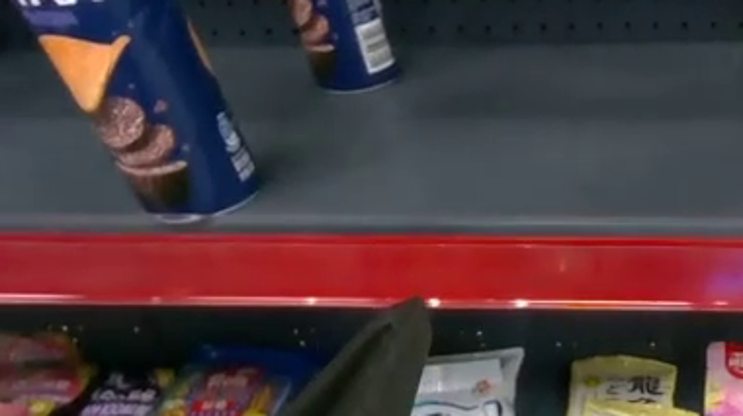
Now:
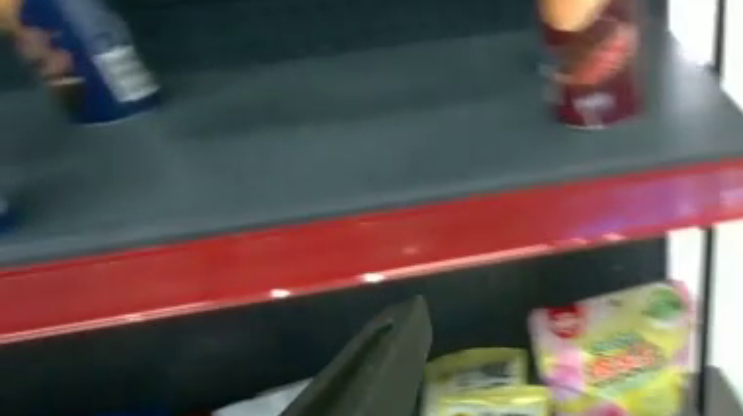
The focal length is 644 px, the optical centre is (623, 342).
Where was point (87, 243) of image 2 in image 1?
[318, 221]
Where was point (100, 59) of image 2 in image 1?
[360, 30]
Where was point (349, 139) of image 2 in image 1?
[577, 145]
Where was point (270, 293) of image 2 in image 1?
[479, 303]
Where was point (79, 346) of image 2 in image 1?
hidden
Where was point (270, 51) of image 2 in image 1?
[504, 34]
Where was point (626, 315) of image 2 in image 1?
out of view
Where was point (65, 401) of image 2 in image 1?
[252, 330]
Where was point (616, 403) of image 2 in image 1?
out of view
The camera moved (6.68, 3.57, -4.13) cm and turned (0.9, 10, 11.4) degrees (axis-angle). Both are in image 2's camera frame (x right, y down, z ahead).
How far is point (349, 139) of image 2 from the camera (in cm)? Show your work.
Same point in image 1: (577, 145)
Lens distortion: small
With the camera's turn undone = (577, 145) rotated by (-0.9, -10, -11.4) degrees = (424, 174)
Parallax in x = 424 - 349 = 75 px
Pixels from centre = 424 - 623 = -199 px
Depth = (focal length * move right - pixels from centre * move ahead) / parallax = (644 * 6.68 - (-199) * (-4.13)) / 75 = (4301.92 - 821.87) / 75 = 3480.05 / 75 = 46.4 cm
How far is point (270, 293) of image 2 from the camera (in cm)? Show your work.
Same point in image 1: (479, 303)
Lens distortion: small
With the camera's turn undone = (479, 303) rotated by (-0.9, -10, -11.4) degrees = (351, 354)
Parallax in x = 351 - 270 = 81 px
Pixels from centre = 351 - 623 = -272 px
Depth = (focal length * move right - pixels from centre * move ahead) / parallax = (644 * 6.68 - (-272) * (-4.13)) / 81 = (4301.92 - 1123.36) / 81 = 3178.56 / 81 = 39.2 cm
